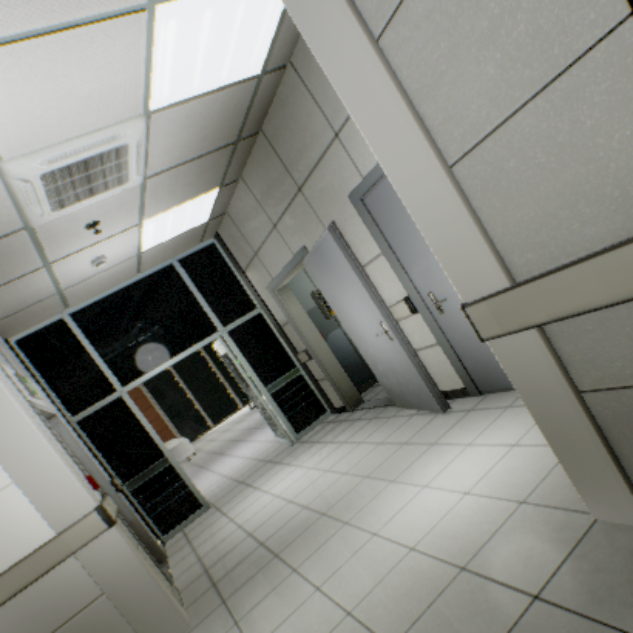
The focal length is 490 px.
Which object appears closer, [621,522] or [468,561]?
[621,522]

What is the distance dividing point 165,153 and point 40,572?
3366 millimetres

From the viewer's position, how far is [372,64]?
1.81 meters

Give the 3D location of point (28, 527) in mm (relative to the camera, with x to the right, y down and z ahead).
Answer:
(-1958, 1477, 3547)

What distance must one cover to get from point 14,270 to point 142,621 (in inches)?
131

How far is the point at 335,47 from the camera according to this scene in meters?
1.92

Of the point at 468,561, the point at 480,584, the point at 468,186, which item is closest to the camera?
the point at 468,186

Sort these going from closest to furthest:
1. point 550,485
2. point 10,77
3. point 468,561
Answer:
point 468,561
point 550,485
point 10,77

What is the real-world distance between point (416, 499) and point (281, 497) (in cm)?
241

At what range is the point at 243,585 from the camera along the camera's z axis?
3761 millimetres

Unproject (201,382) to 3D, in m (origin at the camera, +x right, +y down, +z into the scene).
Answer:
(-4.47, 2.76, 20.40)

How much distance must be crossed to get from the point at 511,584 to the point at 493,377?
2.38 m

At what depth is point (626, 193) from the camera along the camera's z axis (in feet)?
4.29

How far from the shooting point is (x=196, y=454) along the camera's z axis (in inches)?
578

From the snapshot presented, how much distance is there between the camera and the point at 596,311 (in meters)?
1.49

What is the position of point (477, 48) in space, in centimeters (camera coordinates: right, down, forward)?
(48, -77, 149)

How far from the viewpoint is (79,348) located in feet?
23.0

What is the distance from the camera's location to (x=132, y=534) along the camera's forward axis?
4.53 m

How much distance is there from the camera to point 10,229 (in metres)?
4.28

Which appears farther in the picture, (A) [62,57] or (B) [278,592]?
(B) [278,592]

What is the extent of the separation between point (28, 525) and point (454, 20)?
12.8ft

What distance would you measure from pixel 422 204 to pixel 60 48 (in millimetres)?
2156

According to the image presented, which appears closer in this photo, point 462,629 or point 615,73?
point 615,73
